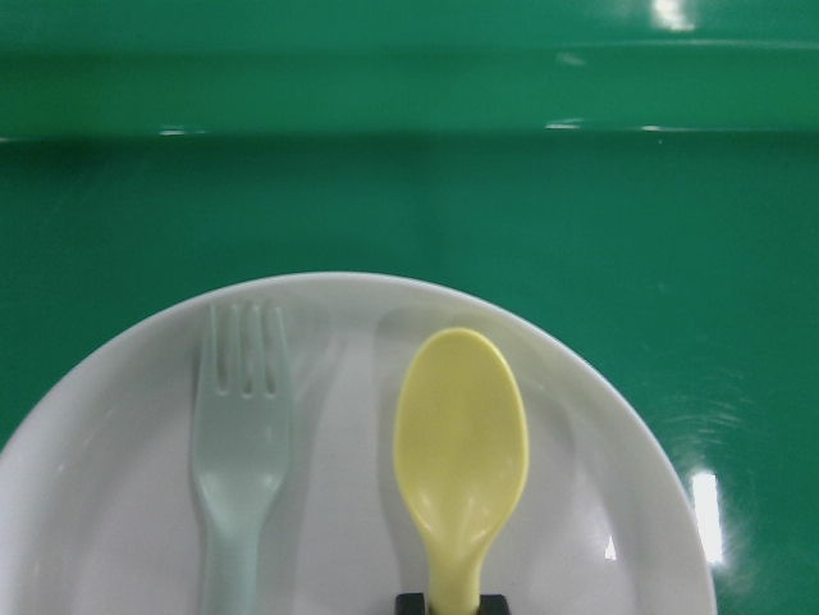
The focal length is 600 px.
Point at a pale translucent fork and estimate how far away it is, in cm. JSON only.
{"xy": [239, 447], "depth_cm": 15.3}
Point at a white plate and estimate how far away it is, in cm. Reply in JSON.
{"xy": [100, 525], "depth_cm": 15.4}
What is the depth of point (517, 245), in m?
0.16
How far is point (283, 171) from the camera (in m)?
0.16
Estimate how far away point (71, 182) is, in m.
0.16
